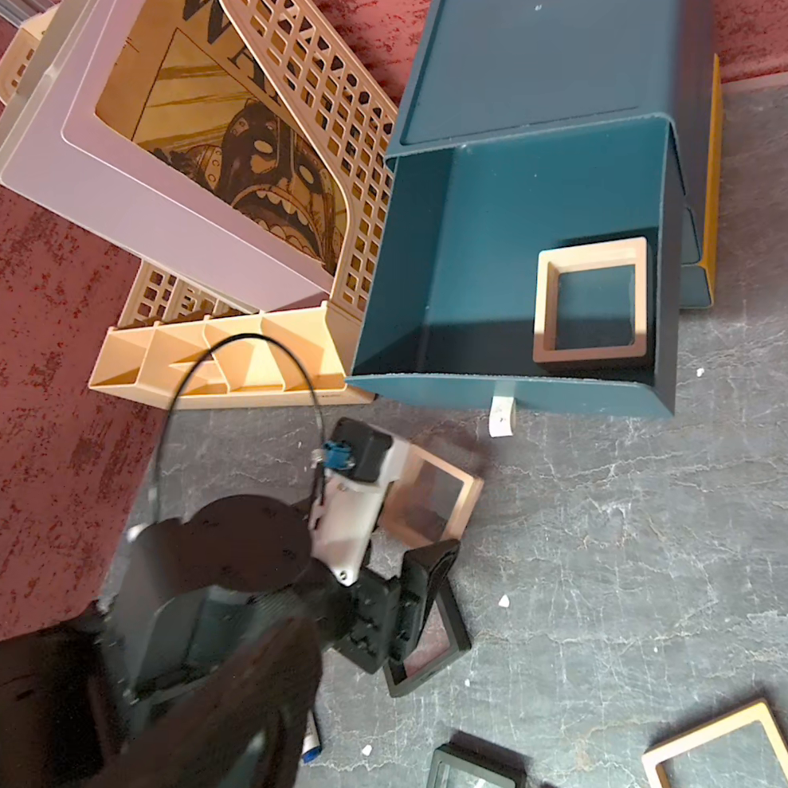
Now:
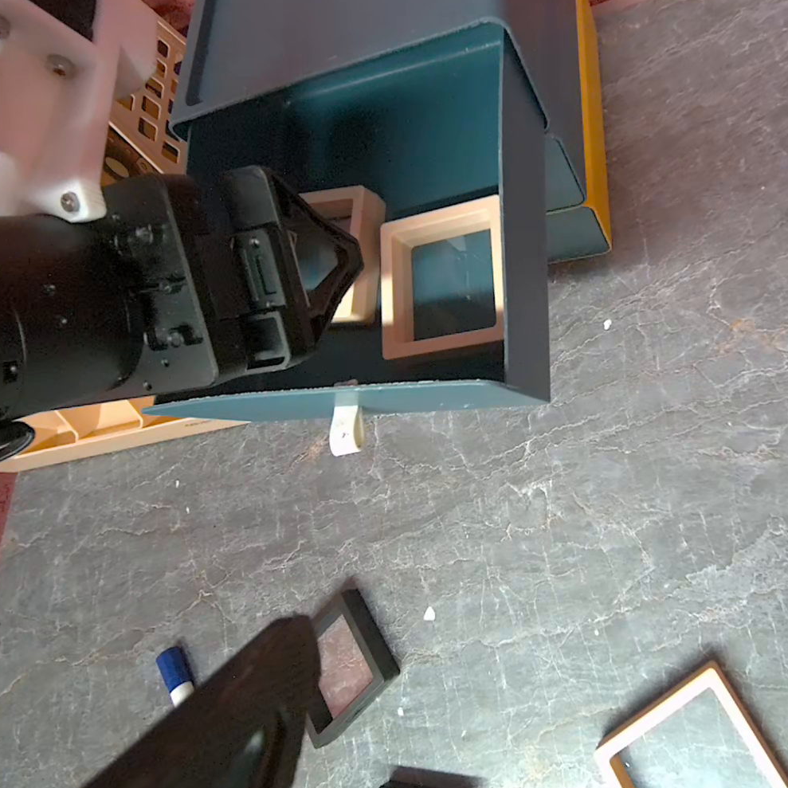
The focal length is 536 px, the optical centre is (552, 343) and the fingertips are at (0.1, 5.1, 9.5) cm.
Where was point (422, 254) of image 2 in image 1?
[569, 279]
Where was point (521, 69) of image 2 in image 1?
[676, 153]
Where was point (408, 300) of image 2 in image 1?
[554, 316]
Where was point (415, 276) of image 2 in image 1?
[561, 297]
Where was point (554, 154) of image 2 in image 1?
[687, 220]
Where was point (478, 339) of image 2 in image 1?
[617, 353]
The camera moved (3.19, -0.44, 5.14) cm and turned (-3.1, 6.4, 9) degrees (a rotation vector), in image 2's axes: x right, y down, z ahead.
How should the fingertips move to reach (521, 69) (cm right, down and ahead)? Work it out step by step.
Match in image 1: (676, 153)
Lens distortion: small
Without the rotation = (676, 153) rotated by (3.1, -6.4, -9) degrees = (583, 111)
Shift in x = 583 − 521 = 62 px
Pixels from centre = 583 − 552 = 31 px
Depth = (focal length × move right − pixels from centre × move ahead) ÷ shift = (536 × 3.19 − 31 × 5.14) ÷ 62 = (1709.84 − 159.34) ÷ 62 = 1550.5 ÷ 62 = 25.0 cm
Right of the camera ≈ -1.4 cm
Down from the camera ≈ -11.9 cm
Offset = (right, down, depth) − fingertips = (-1.4, -11.9, 25.0) − (0.1, 5.1, 9.5) = (-1.5, -17.0, 15.5) cm
Between the fingers? no
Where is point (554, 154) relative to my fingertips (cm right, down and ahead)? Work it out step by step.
Match in image 1: (687, 220)
Lens distortion: small
Without the rotation = (687, 220) rotated by (3.1, -6.4, -9) degrees = (604, 177)
Shift in x = 604 − 554 = 50 px
Pixels from centre = 604 − 552 = 52 px
Depth = (focal length × move right − pixels from centre × move ahead) ÷ shift = (536 × 3.19 − 52 × 5.14) ÷ 50 = (1709.84 − 267.28) ÷ 50 = 1442.56 ÷ 50 = 28.9 cm
Right of the camera ≈ 0.1 cm
Down from the camera ≈ -9.5 cm
Offset = (right, down, depth) − fingertips = (0.1, -9.5, 28.9) − (0.1, 5.1, 9.5) = (0.0, -14.6, 19.4) cm
Between the fingers? no
